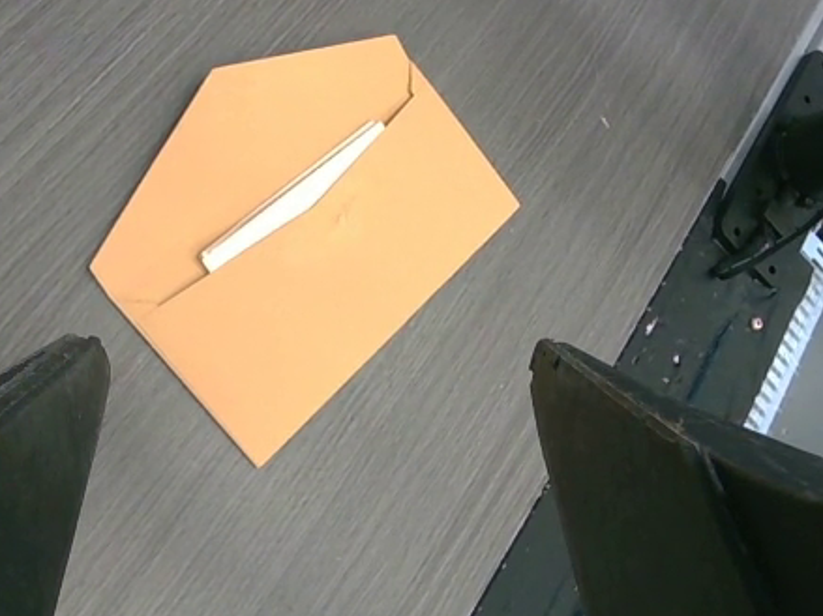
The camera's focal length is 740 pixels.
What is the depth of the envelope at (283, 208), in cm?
39.1
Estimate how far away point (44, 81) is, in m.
0.352
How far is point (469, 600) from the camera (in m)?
0.396
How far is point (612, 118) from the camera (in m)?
0.486
